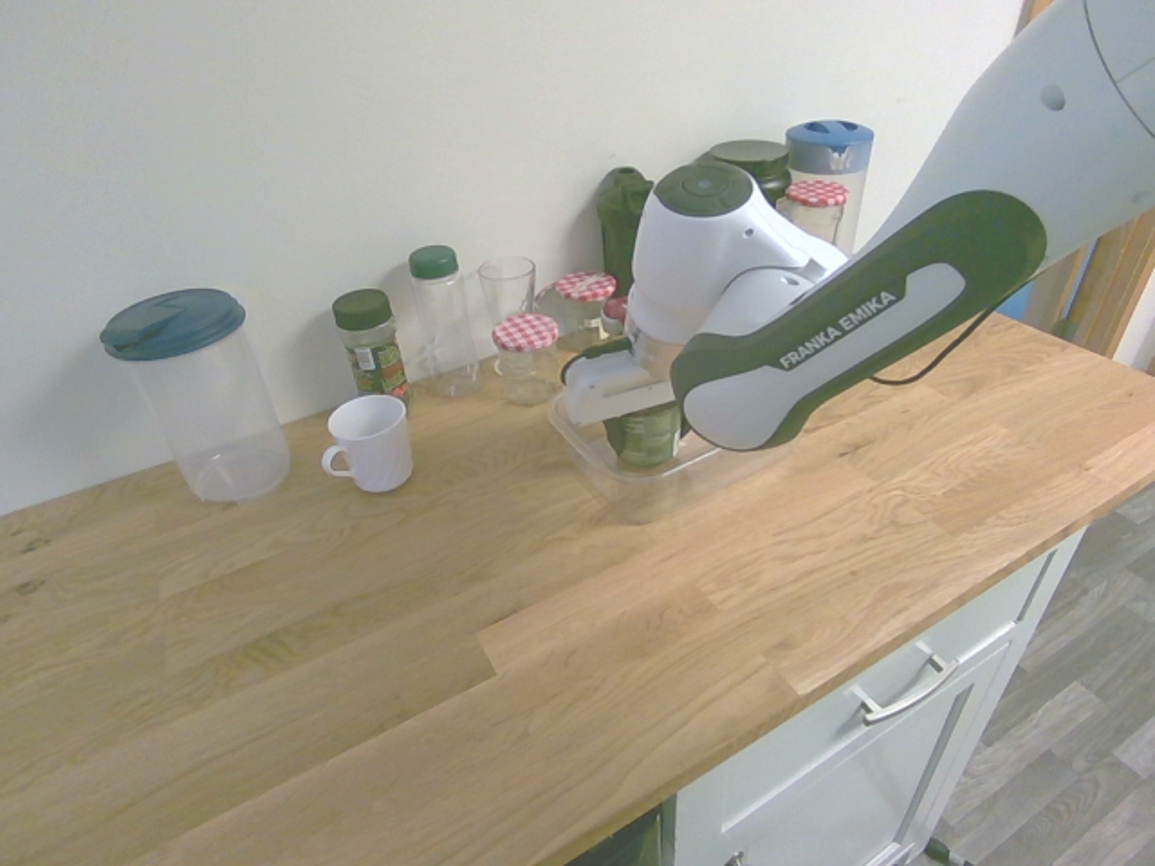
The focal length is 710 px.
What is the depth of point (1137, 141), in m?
0.30
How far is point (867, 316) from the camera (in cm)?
38.9
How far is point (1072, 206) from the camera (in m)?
0.33
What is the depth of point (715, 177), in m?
0.51
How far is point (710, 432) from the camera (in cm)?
49.8
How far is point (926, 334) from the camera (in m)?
0.38
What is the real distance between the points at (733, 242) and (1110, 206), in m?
0.22
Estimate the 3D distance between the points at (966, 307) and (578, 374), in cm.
34.2
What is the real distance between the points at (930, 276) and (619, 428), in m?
0.41
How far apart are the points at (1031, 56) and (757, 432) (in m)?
0.25
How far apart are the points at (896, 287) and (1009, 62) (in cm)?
11.3
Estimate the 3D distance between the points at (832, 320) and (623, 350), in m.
0.25
